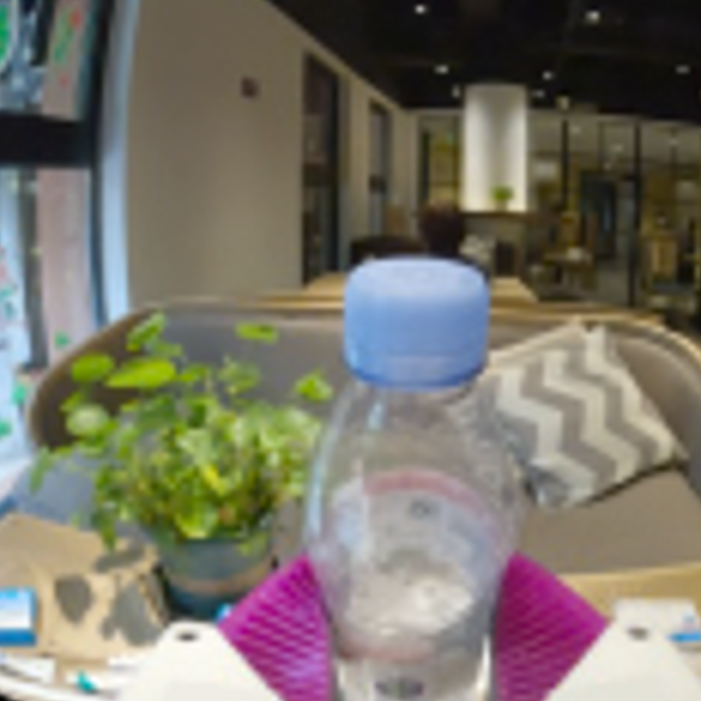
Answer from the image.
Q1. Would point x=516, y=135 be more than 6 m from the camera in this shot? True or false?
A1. False.

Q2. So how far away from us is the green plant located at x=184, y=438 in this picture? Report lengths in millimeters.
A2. 453 mm.

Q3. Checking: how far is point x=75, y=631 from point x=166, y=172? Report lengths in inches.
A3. 73.7 in.

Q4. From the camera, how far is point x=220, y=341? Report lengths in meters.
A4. 1.540 m.

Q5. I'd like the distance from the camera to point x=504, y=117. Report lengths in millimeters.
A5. 4729 mm.

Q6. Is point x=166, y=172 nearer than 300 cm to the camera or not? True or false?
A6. True.

